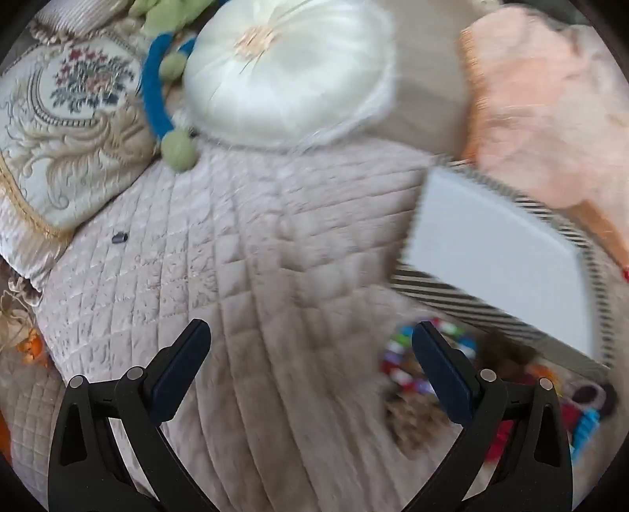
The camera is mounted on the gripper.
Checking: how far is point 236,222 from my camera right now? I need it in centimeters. 23.9
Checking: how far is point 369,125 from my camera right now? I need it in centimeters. 31.8
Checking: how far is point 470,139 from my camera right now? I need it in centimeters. 33.4
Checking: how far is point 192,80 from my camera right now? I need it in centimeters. 31.3
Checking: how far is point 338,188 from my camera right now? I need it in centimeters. 28.4
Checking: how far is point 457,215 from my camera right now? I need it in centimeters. 25.4
